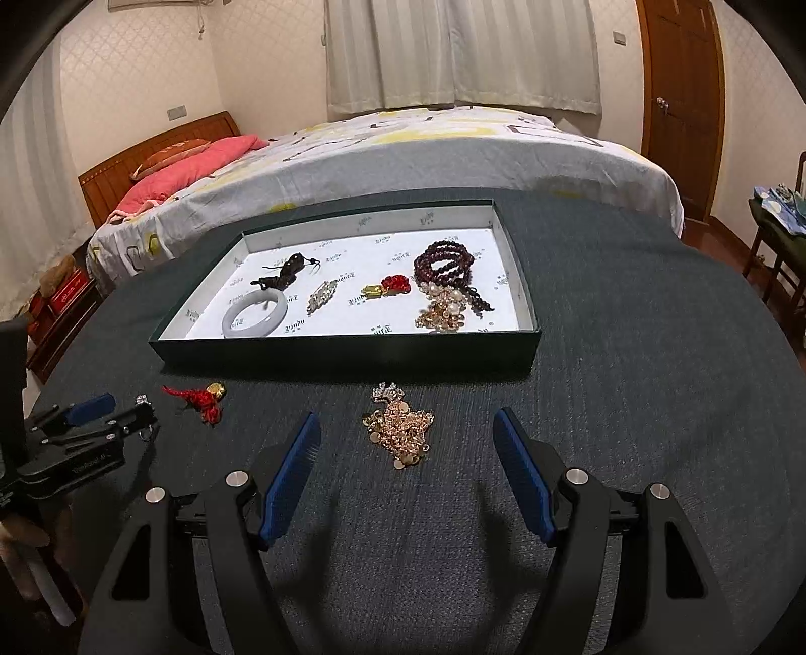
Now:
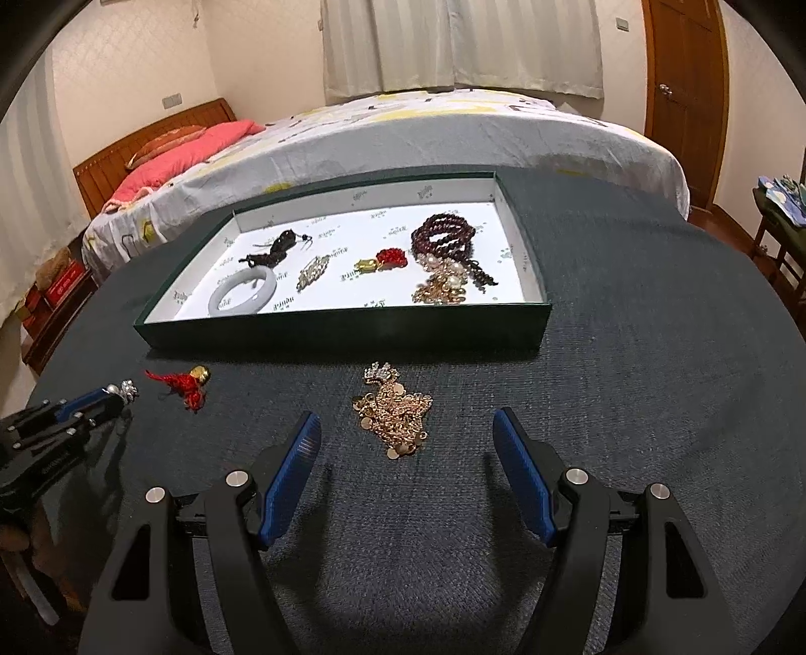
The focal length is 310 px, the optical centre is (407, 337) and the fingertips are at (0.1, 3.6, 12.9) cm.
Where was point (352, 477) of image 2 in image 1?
[362, 485]
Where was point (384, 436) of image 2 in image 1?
[391, 449]
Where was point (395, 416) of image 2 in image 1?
[400, 431]
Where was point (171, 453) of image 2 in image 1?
[190, 464]
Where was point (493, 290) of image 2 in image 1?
[489, 316]
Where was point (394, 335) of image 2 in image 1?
[398, 359]
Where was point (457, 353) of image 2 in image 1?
[456, 375]
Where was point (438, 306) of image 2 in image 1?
[438, 333]
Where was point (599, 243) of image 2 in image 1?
[590, 267]
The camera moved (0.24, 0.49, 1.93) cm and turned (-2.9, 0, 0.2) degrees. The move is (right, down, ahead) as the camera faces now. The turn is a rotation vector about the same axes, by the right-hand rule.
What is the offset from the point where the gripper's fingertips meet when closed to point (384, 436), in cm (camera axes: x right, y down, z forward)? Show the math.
In image 1: (391, 449)
Lens distortion: small
Without the rotation = (391, 449) rotated by (2.9, 0, -0.2) degrees = (392, 432)
Parallax in x = 392 - 384 = 8 px, too small to triangulate
Estimated depth ~ 14.7 cm
Right of the camera ~ -1.2 cm
Down from the camera ~ 4.9 cm
Offset = (right, down, depth) - fingertips = (-1.2, 4.9, 14.7) - (0.1, 3.6, 12.9) = (-1.3, 1.3, 1.8) cm
Between the fingers? maybe
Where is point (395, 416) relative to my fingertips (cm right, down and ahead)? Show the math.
In image 1: (400, 431)
Lens distortion: small
Without the rotation = (400, 431) rotated by (2.9, 0, -0.2) degrees = (400, 414)
Parallax in x = 400 - 395 = 5 px, too small to triangulate
Estimated depth ~ 15.2 cm
Right of the camera = (x - centre x) * depth / focal length = (395 - 407) * 15.2 / 310 = -0.6 cm
Down from the camera = (y - centre y) * depth / focal length = (416 - 337) * 15.2 / 310 = 3.9 cm
Offset = (right, down, depth) - fingertips = (-0.6, 3.9, 15.2) - (0.1, 3.6, 12.9) = (-0.7, 0.3, 2.3) cm
Between the fingers? no
